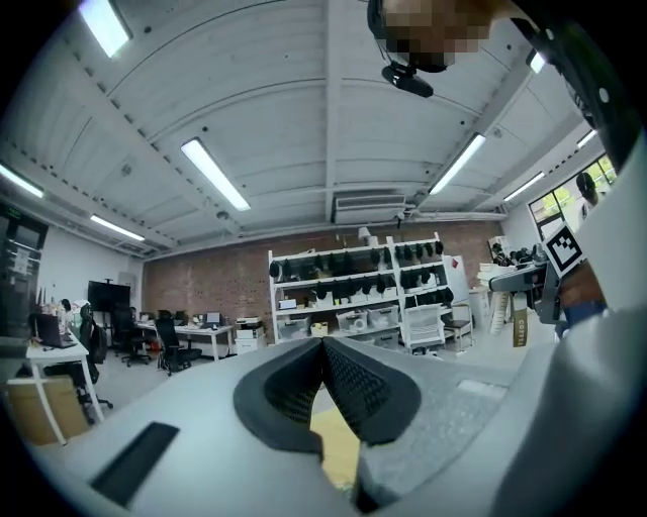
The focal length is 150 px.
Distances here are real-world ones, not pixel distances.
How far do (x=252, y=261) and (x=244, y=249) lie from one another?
33.4cm

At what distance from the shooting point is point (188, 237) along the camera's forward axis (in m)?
3.11

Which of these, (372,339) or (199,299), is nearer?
(372,339)

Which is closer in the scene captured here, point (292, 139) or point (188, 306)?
point (292, 139)

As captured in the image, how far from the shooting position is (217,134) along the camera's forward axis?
1.17 m

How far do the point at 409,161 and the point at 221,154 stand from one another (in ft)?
8.43

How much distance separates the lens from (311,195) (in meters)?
2.55

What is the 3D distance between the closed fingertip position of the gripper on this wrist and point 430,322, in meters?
2.21

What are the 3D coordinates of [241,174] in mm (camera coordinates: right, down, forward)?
(-1133, -1199, 1813)

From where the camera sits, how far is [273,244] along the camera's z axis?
3.12 m

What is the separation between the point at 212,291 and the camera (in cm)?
289.5

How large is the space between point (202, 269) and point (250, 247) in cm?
129.8

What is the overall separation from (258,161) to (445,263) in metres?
3.39

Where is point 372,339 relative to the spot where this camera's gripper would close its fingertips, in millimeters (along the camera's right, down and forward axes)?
(715, 1110, 1932)

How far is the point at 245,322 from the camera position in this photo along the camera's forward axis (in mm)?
2376

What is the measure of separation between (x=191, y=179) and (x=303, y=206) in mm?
1930

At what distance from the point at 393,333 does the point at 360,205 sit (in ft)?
7.07

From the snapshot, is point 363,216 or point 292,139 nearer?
point 292,139

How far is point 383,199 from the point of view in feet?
8.13

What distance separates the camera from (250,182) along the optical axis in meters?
2.00

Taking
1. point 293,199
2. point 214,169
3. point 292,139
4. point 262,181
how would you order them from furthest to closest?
point 293,199, point 262,181, point 292,139, point 214,169

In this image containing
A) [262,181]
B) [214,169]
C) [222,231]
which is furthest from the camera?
[222,231]

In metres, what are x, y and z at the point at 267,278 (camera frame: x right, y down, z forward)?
(-1.117, 0.356, 2.967)

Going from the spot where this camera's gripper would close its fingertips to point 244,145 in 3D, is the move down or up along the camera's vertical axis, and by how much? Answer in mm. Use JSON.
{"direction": "up", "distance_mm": 1382}

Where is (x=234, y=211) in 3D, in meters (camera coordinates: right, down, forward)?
(-1.687, -0.932, 2.602)

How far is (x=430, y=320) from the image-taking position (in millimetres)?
1667

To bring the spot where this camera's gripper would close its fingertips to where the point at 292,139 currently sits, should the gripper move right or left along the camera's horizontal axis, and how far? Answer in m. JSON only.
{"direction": "left", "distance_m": 0.356}
